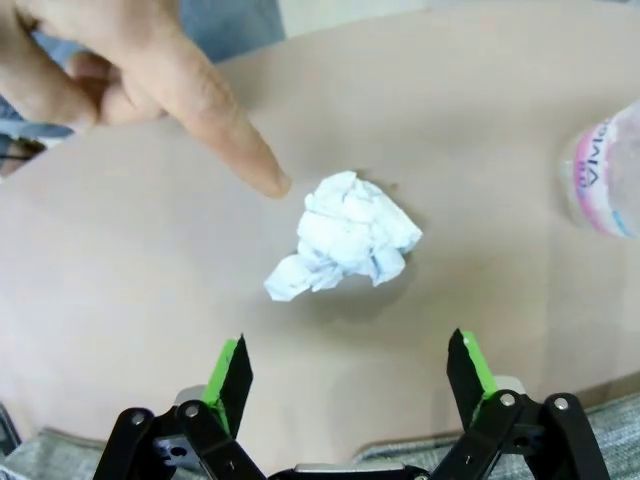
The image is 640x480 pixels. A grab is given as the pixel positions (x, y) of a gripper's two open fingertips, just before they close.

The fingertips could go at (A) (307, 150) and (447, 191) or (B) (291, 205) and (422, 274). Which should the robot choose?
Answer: B

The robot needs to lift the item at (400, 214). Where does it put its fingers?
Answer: [[287, 217], [408, 296]]

